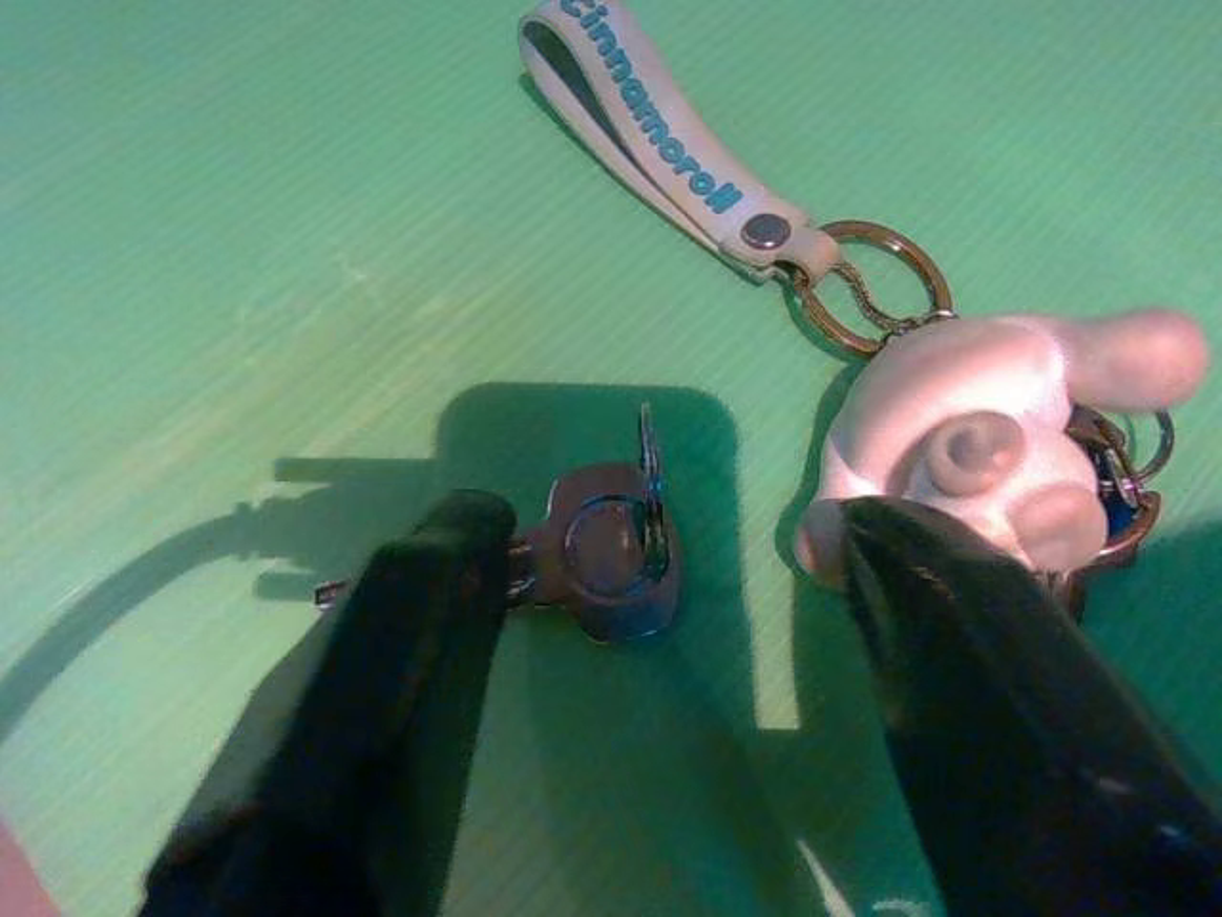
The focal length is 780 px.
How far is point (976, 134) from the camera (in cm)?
15.0
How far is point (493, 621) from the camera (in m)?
0.098
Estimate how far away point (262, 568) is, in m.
0.123
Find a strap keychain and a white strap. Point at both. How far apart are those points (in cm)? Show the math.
Strap keychain: pixel (969, 419), depth ≈ 10.6 cm
White strap: pixel (587, 56), depth ≈ 14.0 cm
Offset in the image plane ≈ 8.7 cm
Depth offset = 14.0 - 10.6 = 3.4 cm
Total distance = √(offset in the image plane² + depth offset²) = √(8.7² + 3.4²) = 9.3 cm
